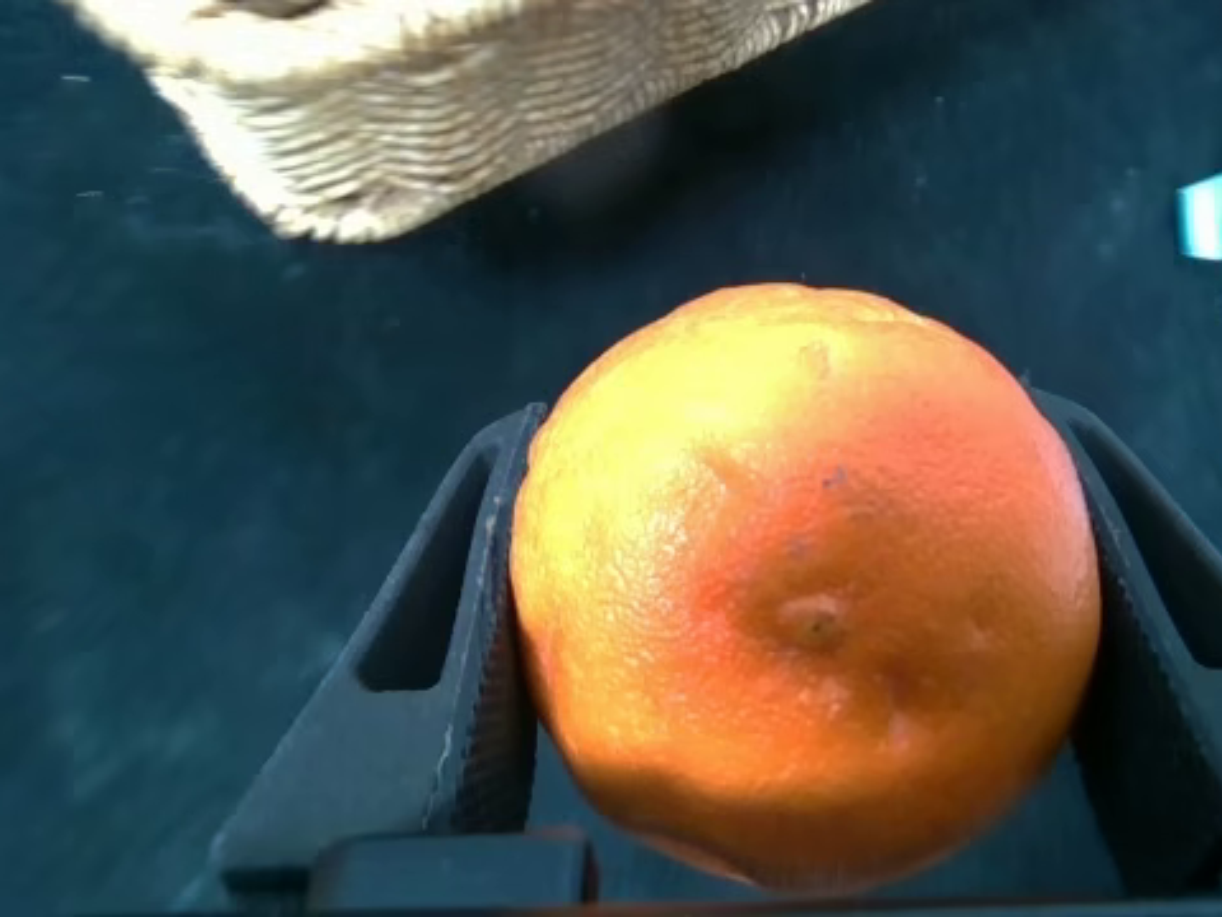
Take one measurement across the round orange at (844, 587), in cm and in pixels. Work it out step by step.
Physical size ≈ 6.0 cm
Edge pixels: (515, 587), (1098, 587)
Size in the image = 1098 − 515 = 583 px
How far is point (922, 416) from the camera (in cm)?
7.8
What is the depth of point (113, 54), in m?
0.162
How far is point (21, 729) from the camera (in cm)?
14.9
